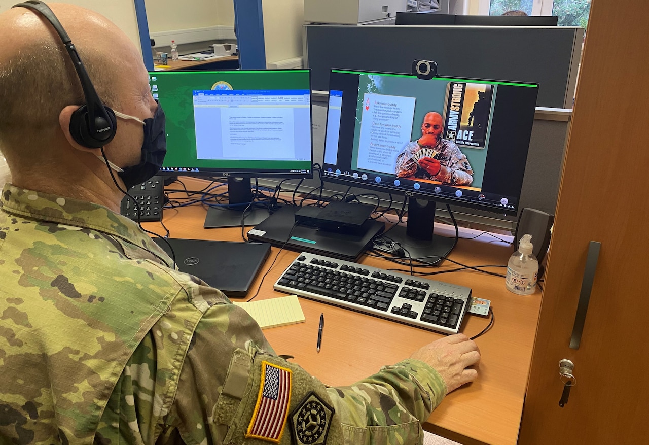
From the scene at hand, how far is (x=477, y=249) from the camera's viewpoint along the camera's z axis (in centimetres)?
138

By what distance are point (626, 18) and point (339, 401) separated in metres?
0.67

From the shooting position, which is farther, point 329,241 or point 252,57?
point 252,57

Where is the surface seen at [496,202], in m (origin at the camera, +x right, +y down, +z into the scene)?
(0.44, -0.05, 1.23)

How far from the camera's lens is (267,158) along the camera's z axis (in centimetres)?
151

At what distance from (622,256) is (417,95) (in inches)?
27.4

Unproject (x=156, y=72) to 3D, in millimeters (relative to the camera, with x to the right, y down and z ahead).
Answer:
(-529, -472, 1500)

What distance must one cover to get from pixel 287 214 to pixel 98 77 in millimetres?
901

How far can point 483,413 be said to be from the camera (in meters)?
0.84

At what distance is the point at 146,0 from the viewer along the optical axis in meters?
4.39

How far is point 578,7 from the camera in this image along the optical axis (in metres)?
5.08

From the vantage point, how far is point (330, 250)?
133cm

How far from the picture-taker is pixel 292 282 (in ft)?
3.90

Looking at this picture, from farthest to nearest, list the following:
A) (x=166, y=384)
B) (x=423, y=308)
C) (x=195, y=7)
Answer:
1. (x=195, y=7)
2. (x=423, y=308)
3. (x=166, y=384)

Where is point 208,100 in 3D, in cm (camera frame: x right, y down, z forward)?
(-36, -38, 149)

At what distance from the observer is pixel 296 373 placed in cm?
71

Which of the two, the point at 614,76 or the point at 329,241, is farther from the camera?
the point at 329,241

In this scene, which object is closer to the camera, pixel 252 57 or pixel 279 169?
pixel 279 169

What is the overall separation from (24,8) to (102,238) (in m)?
0.34

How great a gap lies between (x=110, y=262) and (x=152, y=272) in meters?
0.06

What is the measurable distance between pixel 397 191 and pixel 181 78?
758 mm

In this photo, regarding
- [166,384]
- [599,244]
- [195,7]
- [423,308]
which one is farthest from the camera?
[195,7]

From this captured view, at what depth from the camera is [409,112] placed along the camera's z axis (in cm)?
129
